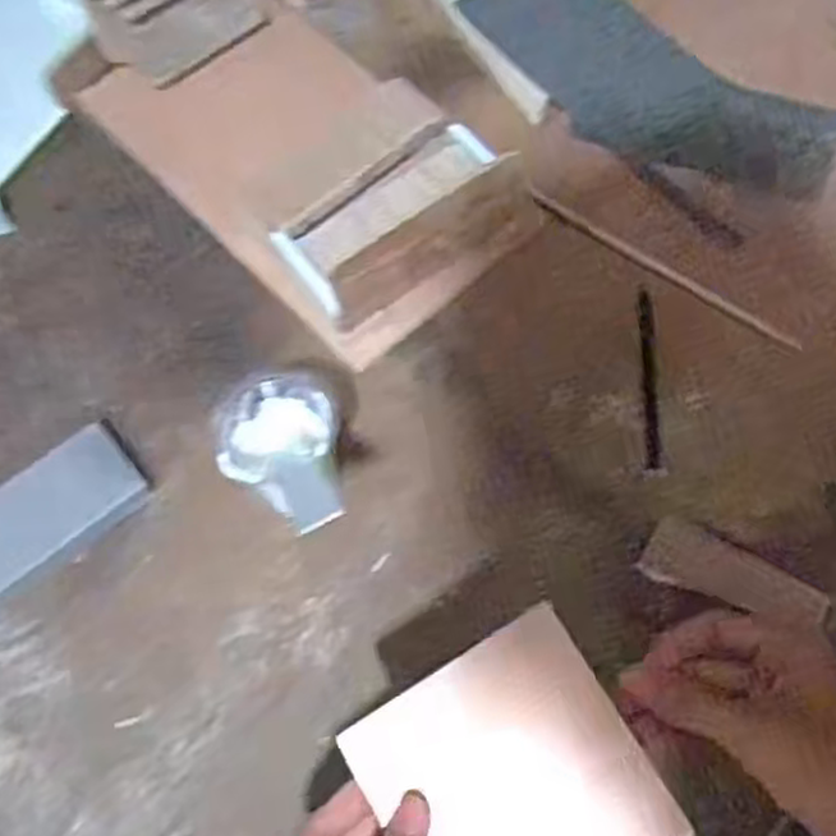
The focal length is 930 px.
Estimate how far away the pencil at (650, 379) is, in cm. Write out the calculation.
Edge pixels: (645, 289), (653, 472)
Physical size across the view ≈ 12.5 cm
Apparent size = sqrt((653 - 645)^2 + (472 - 289)^2) = 183 px
Depth = focal length * physical size / apparent size = 930 * 12.5 / 183 = 63.5 cm
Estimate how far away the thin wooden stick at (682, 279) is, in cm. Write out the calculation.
Edge pixels: (531, 194), (801, 349)
Physical size across the view ≈ 22.0 cm
Apparent size = sqrt((801 - 531)^2 + (349 - 194)^2) = 311 px
Depth = focal length * physical size / apparent size = 930 * 22.0 / 311 = 65.8 cm
